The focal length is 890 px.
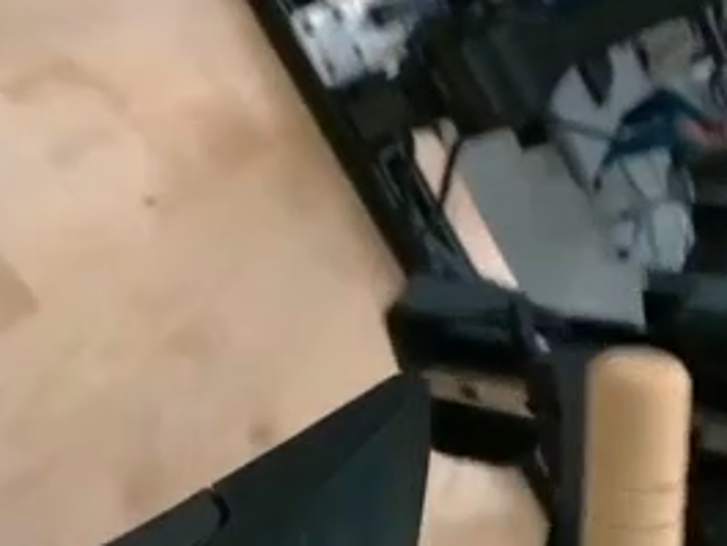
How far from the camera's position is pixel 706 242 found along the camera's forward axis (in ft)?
0.738

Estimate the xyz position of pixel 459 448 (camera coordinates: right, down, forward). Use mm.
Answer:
(28, 51, 259)

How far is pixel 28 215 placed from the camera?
41.9 cm

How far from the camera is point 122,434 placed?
1.365ft

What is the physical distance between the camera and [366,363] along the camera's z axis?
1.927 feet

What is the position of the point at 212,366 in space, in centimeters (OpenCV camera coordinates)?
(-7.2, 4.6, 47.5)

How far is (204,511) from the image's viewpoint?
3.00 inches

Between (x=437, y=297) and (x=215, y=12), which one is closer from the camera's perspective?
(x=437, y=297)

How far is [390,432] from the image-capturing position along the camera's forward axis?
0.301 ft

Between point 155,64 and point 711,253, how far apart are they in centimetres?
37.9

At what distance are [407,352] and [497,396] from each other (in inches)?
1.09

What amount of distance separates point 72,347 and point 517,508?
39.2cm

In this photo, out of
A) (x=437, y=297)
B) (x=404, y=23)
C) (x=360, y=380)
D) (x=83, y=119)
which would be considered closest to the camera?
(x=437, y=297)

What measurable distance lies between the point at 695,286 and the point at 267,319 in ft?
1.132

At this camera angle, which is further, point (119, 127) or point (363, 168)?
point (363, 168)

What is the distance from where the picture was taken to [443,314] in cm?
22.9

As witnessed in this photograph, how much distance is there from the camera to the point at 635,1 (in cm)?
53.7

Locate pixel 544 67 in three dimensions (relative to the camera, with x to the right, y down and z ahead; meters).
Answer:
(0.120, -0.138, 0.580)

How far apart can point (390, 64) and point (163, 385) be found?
301mm

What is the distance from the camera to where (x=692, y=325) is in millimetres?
194

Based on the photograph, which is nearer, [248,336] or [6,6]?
[6,6]

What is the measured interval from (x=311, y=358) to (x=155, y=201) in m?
0.128

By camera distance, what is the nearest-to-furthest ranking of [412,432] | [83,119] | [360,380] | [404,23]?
1. [412,432]
2. [83,119]
3. [360,380]
4. [404,23]
